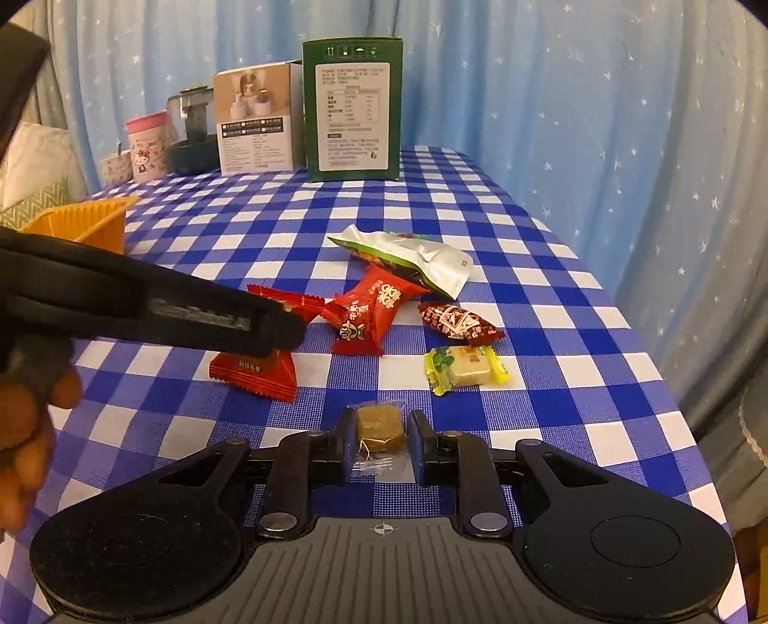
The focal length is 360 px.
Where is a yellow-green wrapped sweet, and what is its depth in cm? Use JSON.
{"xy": [466, 370], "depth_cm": 19.2}
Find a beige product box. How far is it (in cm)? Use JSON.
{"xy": [255, 123], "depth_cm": 47.5}
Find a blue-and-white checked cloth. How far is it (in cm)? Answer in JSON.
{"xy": [336, 211], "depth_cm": 37.5}
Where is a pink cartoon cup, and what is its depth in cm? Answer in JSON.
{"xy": [147, 147], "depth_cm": 52.4}
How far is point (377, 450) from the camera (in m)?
0.14
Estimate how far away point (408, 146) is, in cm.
68.4
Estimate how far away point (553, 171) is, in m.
0.68
